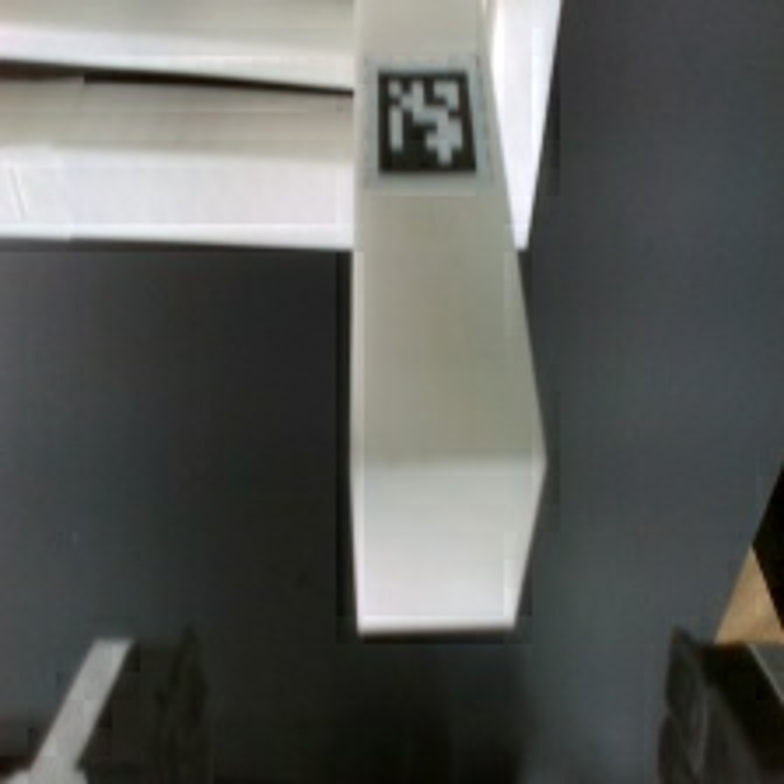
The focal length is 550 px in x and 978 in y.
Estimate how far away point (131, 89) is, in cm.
20.8
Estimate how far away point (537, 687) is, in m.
0.39
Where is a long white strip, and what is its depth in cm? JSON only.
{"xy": [446, 453], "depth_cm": 8.9}
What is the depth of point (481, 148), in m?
0.12
